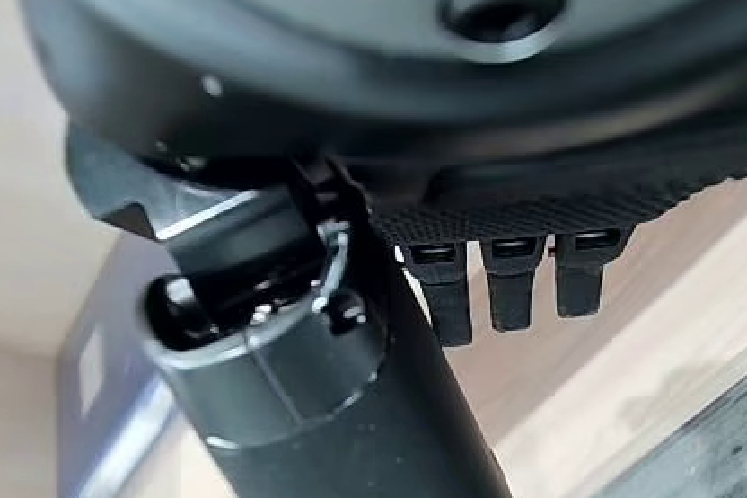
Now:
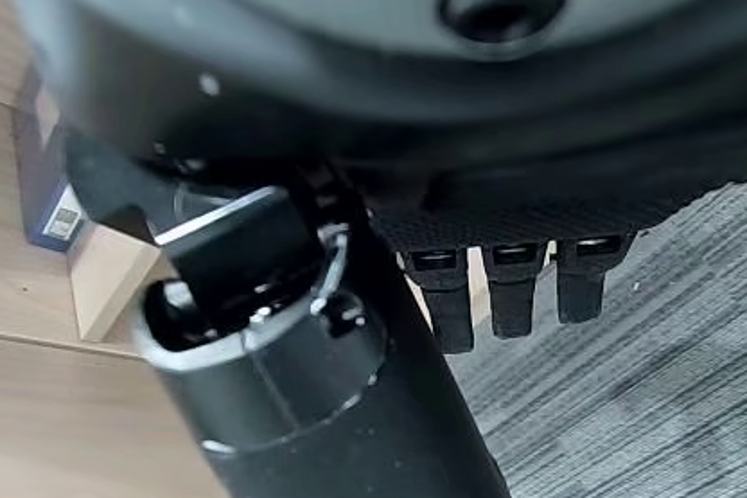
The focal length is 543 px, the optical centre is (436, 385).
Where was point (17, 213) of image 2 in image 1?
[52, 474]
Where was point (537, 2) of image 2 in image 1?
on the gripper
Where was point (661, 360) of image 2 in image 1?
out of view
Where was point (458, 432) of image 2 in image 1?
on the gripper
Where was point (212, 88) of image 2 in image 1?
on the gripper
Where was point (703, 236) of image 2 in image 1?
out of view
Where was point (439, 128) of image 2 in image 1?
on the gripper
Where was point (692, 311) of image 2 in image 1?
out of view
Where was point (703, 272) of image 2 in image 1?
out of view
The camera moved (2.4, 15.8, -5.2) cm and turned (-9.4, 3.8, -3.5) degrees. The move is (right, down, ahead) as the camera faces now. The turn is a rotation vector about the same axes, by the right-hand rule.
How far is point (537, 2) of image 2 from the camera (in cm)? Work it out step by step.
In image 1: it moves with the camera, so can't triangulate
Depth ~ 4.2 cm
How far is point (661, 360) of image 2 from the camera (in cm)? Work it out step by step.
In image 1: out of view, so can't triangulate
Depth ~ 61.8 cm
